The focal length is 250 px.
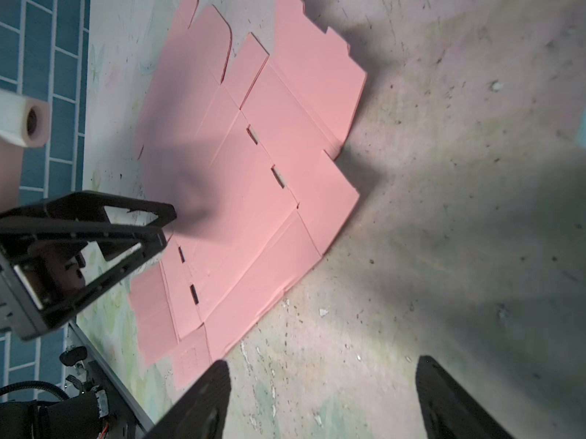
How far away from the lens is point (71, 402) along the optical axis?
36.9 cm

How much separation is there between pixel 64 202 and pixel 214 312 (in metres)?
0.153

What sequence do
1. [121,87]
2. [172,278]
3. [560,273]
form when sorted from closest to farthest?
1. [560,273]
2. [172,278]
3. [121,87]

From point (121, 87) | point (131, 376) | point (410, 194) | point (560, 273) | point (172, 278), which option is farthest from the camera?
point (121, 87)

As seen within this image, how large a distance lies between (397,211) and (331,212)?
0.131 ft

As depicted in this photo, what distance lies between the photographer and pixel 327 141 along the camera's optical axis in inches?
6.06

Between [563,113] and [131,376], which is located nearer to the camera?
[563,113]

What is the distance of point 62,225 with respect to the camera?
16.6 centimetres

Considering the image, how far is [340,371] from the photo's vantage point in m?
0.140

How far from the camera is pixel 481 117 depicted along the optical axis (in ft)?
0.331

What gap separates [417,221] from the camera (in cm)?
11.6

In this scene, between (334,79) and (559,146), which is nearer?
(559,146)

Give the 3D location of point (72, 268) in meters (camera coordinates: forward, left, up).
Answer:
(0.216, 0.173, -0.037)

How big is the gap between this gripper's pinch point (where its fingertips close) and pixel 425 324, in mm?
58

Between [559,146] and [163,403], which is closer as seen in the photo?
[559,146]

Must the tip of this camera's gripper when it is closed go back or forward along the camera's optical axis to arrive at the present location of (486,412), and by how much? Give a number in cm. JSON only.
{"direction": "back", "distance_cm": 3.0}

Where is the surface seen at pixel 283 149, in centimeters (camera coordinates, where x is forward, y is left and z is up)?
(18.0, 0.5, 4.6)

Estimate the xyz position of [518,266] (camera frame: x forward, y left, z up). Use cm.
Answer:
(8.9, -9.0, -1.7)

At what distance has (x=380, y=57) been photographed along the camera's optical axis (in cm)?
13.4

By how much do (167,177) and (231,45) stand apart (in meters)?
0.151

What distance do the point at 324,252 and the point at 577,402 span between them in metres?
0.119

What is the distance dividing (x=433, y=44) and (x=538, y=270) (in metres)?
0.106

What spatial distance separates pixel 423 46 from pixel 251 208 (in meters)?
0.146

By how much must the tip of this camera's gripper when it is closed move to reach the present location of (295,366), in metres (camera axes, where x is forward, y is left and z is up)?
(0.072, 0.007, -0.038)

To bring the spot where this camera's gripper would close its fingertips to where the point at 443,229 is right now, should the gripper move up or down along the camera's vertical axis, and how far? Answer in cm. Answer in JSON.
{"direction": "up", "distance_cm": 5.0}

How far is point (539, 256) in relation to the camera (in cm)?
8.5

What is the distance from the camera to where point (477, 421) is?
57mm
